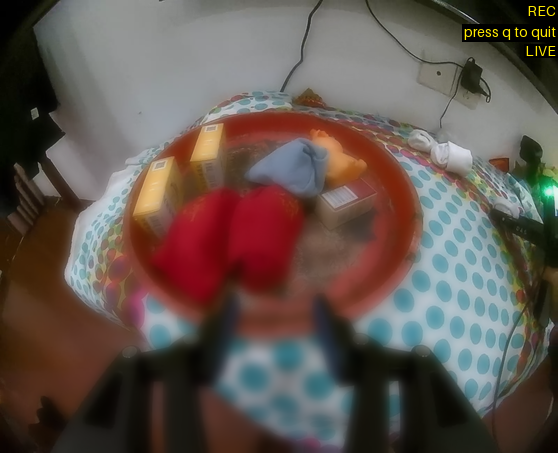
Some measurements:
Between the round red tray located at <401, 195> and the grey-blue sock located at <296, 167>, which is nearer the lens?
The grey-blue sock.
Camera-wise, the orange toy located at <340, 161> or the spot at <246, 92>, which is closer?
The orange toy located at <340, 161>.
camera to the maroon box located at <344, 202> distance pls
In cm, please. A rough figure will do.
20 cm.
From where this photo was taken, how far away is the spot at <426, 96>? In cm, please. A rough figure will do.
30 cm.
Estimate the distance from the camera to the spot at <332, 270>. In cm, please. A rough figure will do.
19 cm.
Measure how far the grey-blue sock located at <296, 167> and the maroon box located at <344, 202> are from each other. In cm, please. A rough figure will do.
6 cm.
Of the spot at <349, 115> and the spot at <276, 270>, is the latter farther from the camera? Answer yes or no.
No.
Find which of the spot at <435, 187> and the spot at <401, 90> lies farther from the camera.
The spot at <401, 90>.
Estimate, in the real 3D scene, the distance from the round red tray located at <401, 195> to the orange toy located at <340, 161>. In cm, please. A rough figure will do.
8 cm.
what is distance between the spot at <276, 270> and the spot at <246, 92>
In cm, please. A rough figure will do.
41 cm.
